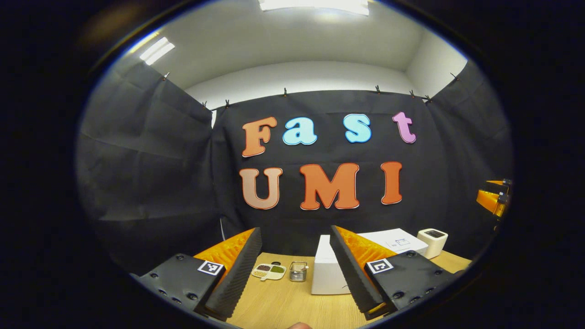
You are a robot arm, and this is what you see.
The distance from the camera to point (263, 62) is 218.9 centimetres.
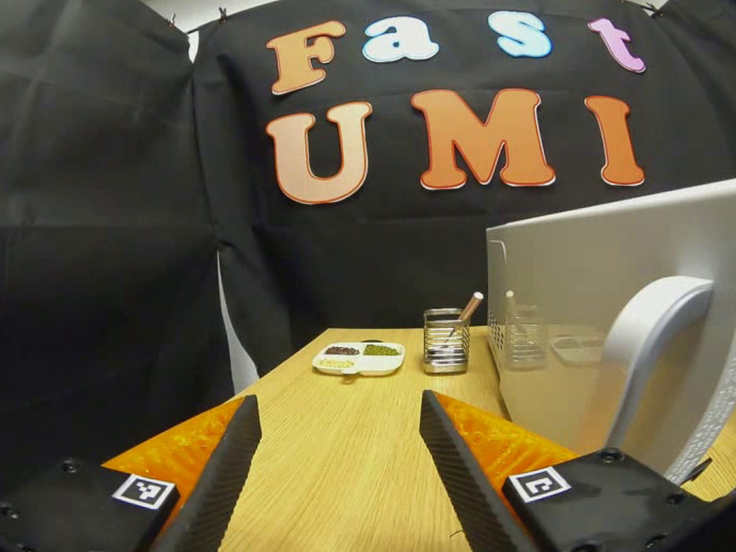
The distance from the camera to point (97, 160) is 56.1 centimetres.
